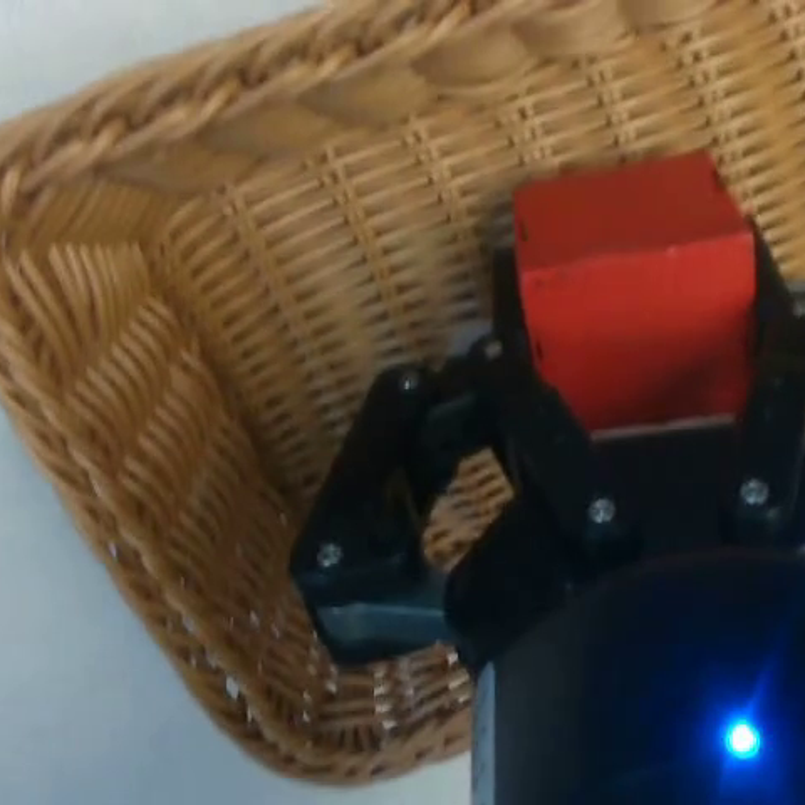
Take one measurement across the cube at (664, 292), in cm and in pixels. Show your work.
Actual span ~ 4.5 cm
Edge pixels: (523, 314), (757, 279)
Apparent span = sqrt((757 - 523)**2 + (314 - 279)**2) = 237 px
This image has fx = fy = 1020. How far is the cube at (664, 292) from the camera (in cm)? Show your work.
Distance = focal length * actual span / apparent span = 1020 * 4.5 / 237 = 19.4 cm
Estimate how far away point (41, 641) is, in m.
0.33
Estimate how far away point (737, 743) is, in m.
0.10
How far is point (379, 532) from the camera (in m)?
0.16
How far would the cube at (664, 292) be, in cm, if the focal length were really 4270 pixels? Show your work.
Distance = focal length * actual span / apparent span = 4270 * 4.5 / 237 = 81.1 cm
